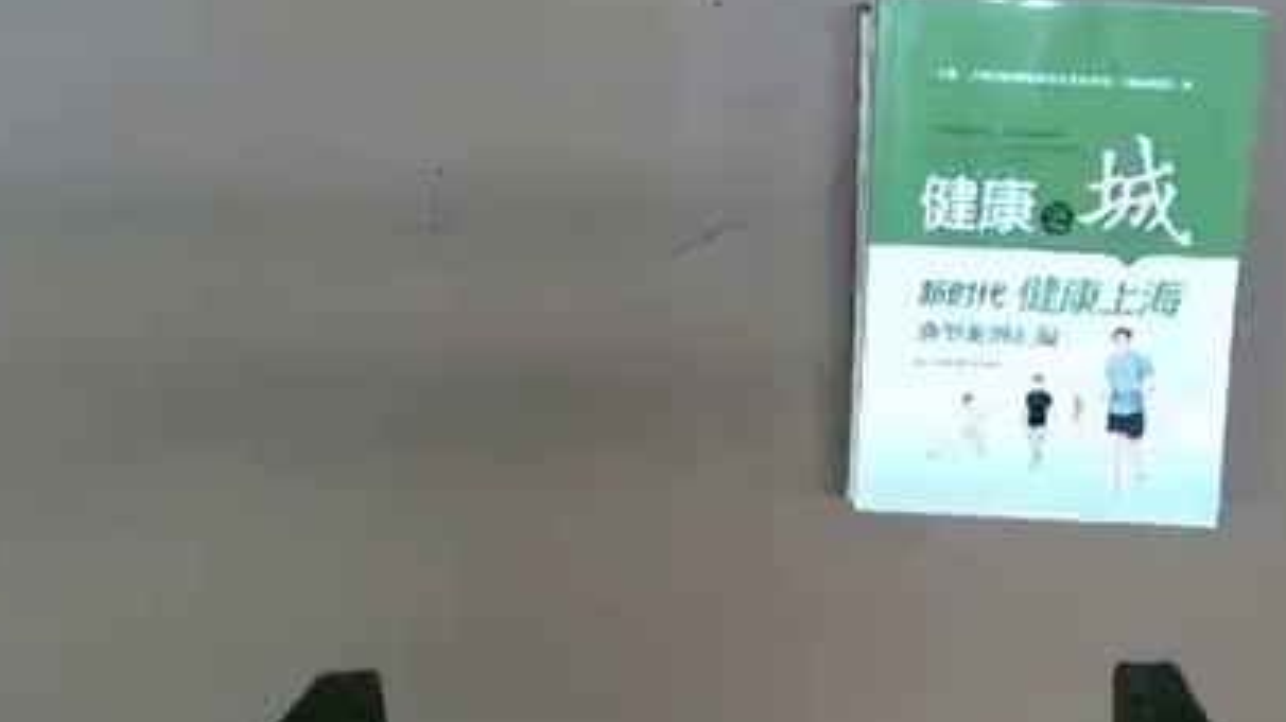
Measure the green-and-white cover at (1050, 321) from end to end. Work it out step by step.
True span ~ 24.0 cm
Edge pixels: (1041, 518), (1065, 0)
Span in pixels = sqrt((1065 - 1041)**2 + (518 - 0)**2) = 519 px
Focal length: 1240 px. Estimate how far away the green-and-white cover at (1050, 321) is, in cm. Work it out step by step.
Depth = focal length * true span / span in pixels = 1240 * 24.0 / 519 = 57.3 cm
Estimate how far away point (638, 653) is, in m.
0.627
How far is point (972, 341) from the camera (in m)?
0.569
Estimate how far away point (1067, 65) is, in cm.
55.1
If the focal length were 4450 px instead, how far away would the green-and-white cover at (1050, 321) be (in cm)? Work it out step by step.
Depth = focal length * true span / span in pixels = 4450 * 24.0 / 519 = 205.8 cm
